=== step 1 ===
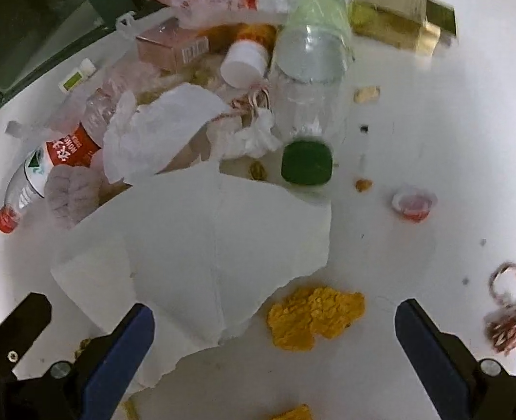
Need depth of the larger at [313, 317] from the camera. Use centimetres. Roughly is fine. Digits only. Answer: 18
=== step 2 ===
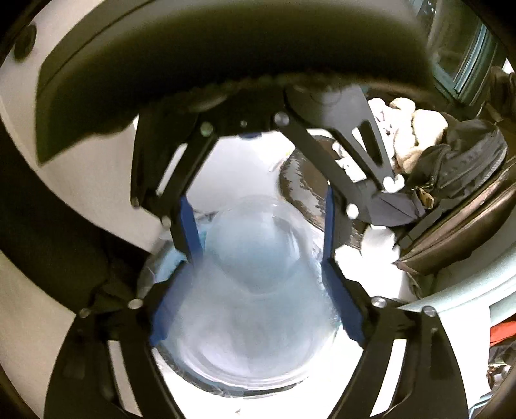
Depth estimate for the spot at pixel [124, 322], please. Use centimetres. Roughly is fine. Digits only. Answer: 6
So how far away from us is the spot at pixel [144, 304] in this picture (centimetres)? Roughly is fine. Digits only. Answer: 7
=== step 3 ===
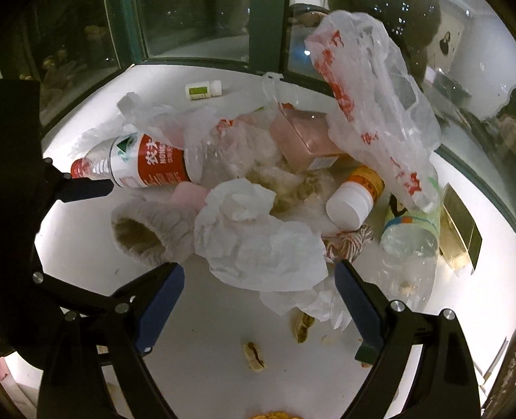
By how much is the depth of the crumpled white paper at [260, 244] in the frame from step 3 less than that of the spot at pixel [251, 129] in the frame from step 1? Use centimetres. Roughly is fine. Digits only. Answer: 8
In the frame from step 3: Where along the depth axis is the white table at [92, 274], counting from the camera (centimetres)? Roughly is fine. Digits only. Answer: 16
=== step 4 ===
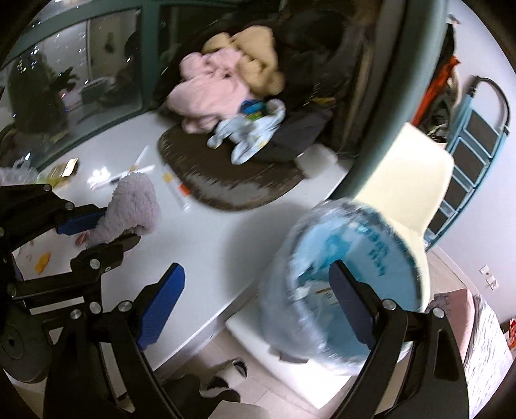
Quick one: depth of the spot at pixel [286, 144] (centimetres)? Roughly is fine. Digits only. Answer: 42
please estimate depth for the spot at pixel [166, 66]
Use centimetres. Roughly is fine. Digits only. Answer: 59
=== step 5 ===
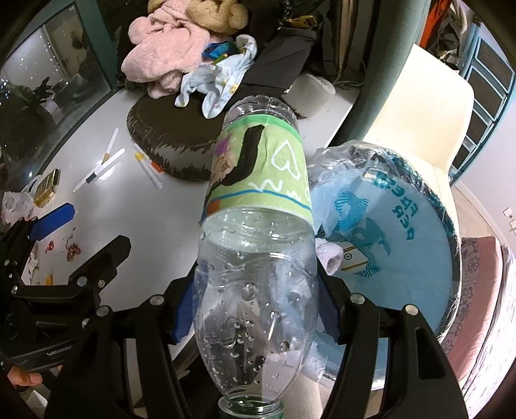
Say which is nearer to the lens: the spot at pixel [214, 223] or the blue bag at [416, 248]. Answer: spot at pixel [214, 223]
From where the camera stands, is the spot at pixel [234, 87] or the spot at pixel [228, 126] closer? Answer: spot at pixel [228, 126]
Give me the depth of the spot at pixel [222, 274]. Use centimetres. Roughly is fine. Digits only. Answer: 8
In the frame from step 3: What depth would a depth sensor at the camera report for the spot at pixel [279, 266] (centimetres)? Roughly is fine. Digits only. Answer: 14
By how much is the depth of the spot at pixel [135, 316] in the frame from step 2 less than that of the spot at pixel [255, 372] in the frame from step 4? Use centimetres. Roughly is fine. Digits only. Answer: 58
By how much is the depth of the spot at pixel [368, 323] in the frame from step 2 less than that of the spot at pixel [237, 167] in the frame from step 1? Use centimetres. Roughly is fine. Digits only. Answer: 17
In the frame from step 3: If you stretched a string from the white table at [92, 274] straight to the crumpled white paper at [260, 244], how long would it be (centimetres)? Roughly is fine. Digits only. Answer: 19
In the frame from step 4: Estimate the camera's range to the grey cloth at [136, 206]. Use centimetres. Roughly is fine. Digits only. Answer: 11
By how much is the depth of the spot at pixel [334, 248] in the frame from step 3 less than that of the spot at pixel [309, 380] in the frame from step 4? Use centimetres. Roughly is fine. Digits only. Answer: 18
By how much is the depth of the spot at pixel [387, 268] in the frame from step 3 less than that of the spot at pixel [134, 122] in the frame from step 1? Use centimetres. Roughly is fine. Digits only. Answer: 4
